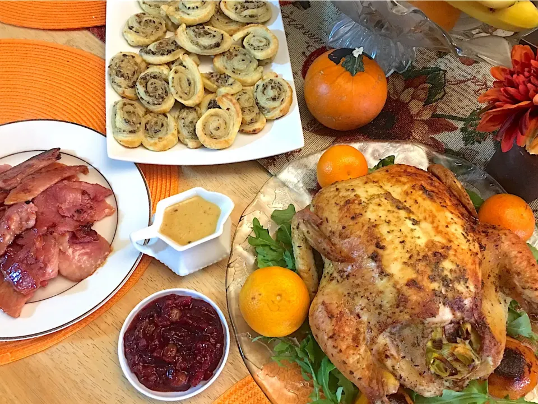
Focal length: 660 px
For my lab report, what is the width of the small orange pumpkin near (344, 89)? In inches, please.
3 inches wide.
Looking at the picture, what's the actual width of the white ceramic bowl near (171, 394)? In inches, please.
Something like 4 inches.
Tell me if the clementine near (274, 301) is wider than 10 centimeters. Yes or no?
No
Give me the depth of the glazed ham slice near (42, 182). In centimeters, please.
That's 65 centimeters.
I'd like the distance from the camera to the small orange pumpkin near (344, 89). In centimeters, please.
69 centimeters from the camera.
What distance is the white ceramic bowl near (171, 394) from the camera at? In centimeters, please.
About 58 centimeters from the camera.
